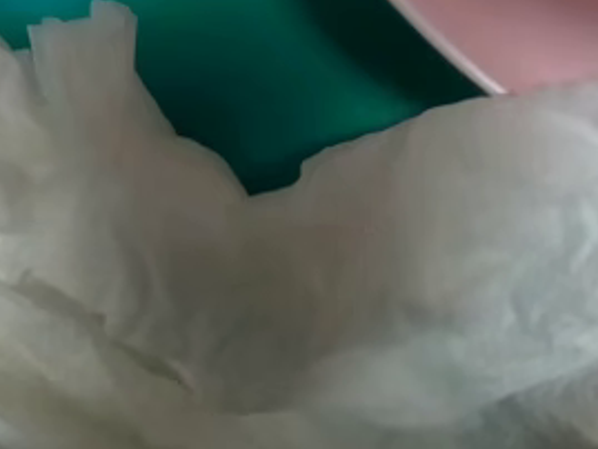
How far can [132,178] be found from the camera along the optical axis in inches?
3.52

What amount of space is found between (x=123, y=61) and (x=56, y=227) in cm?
2.3

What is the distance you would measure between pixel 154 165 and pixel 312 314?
0.027 m

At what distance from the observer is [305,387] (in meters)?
0.086

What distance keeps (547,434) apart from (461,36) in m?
0.049

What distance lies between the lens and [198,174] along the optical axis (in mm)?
92

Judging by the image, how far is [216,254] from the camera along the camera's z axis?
90 mm

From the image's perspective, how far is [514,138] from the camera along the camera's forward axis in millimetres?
75

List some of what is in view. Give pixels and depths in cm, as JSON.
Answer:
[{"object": "crumpled white napkin", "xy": [276, 327], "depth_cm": 8.8}]

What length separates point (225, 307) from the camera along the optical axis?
0.294ft

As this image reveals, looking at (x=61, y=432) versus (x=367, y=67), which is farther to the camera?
(x=367, y=67)

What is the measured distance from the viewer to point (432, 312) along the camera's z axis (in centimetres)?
7.9

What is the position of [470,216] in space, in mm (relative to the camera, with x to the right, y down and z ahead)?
(18, -1, 77)

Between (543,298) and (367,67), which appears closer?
(543,298)

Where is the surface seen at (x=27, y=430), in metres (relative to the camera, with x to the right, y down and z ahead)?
(-0.033, 0.025, 0.086)

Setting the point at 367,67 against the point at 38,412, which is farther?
the point at 367,67

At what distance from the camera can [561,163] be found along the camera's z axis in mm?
74
